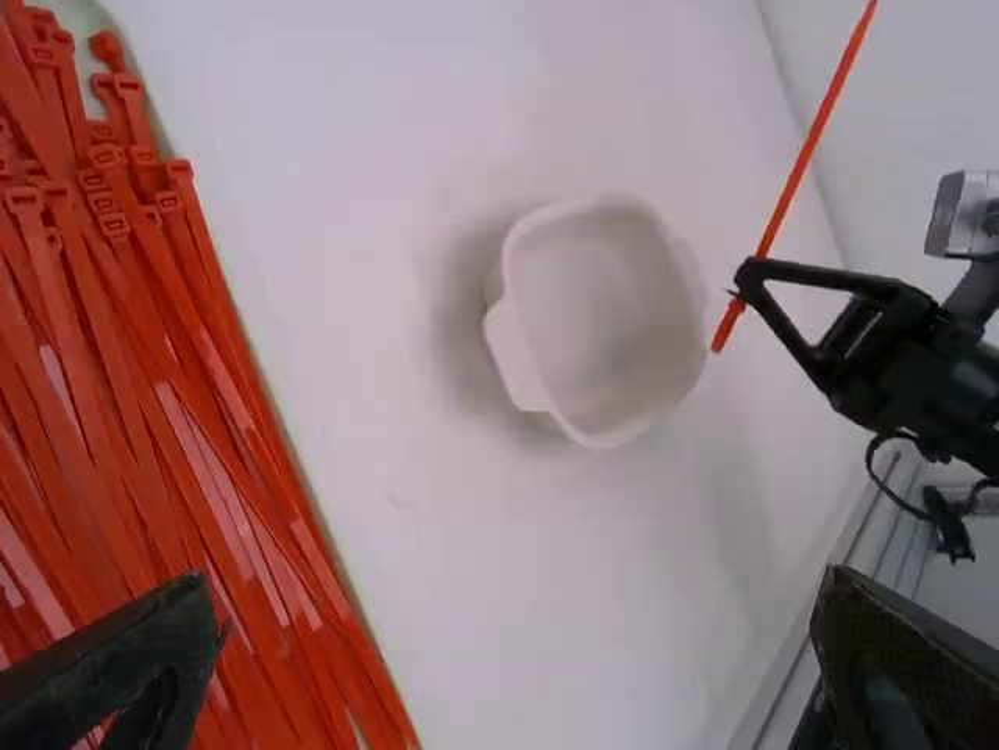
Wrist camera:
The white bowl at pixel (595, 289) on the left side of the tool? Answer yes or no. no
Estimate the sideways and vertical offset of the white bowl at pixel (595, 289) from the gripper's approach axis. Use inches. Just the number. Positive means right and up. (2.3, -2.4)
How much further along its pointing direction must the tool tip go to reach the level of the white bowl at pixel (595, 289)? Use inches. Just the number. 13.8
